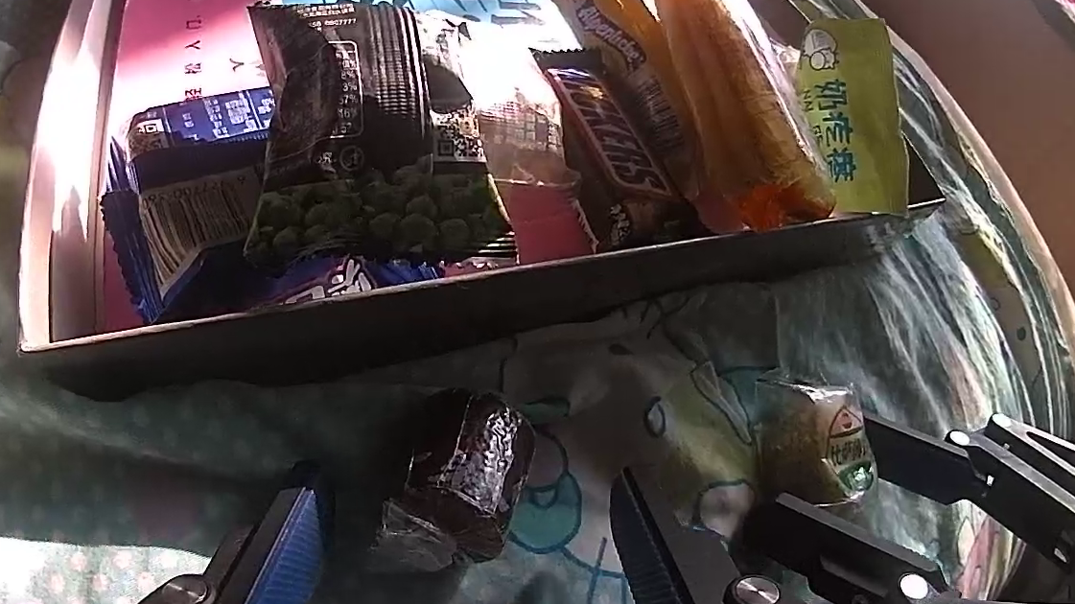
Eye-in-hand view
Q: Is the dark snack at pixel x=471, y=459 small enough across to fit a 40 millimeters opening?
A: Yep.
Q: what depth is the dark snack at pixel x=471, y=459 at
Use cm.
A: Approximately 10.9 centimeters.
